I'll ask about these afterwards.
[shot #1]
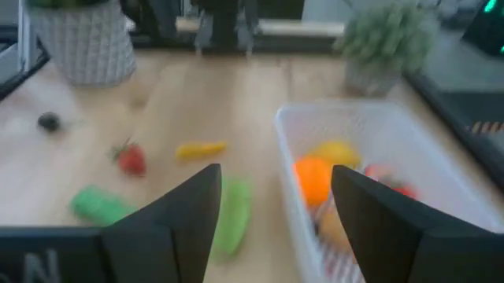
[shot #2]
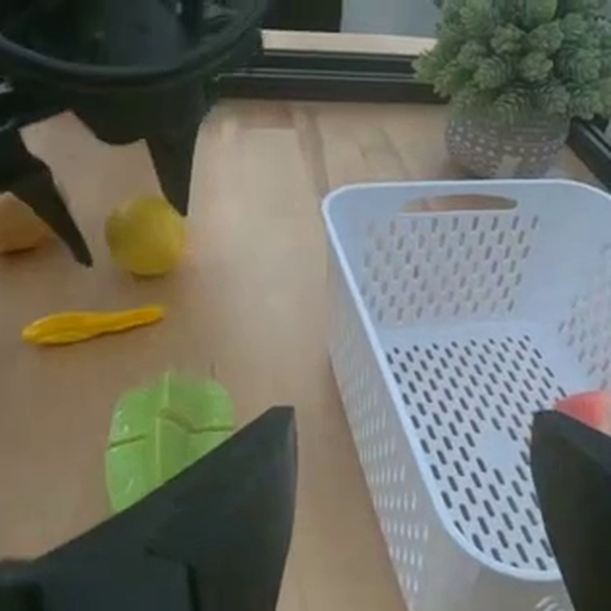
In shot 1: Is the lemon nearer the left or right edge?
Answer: right
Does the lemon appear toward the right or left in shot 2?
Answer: left
